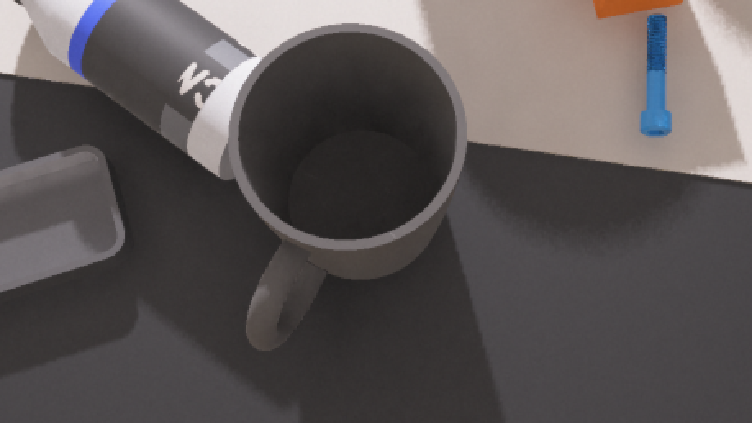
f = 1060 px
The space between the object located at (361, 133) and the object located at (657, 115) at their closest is 8.1 cm.
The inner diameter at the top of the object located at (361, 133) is 7.0 cm.
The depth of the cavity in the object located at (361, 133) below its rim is 8.2 cm.
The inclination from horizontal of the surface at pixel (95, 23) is 18 deg.
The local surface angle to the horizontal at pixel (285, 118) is 85 deg.
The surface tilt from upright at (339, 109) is 6 deg.
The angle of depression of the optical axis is 76 deg.
